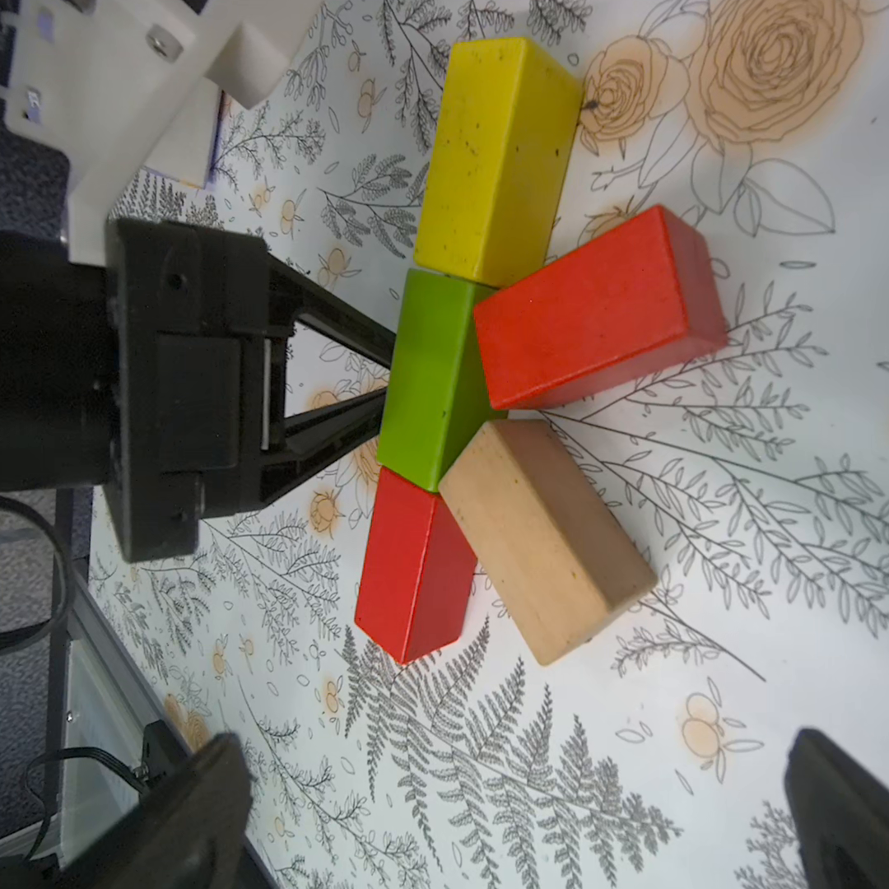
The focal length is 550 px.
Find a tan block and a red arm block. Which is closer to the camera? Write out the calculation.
Tan block: at (570, 574), depth: about 14.3 cm
Red arm block: at (416, 577), depth: about 17.9 cm
Depths: 14.3 < 17.9
Closer: tan block
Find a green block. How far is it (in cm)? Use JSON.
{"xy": [439, 406], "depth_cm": 16.9}
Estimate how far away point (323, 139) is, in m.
0.25
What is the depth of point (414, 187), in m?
0.21
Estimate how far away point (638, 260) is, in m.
0.13
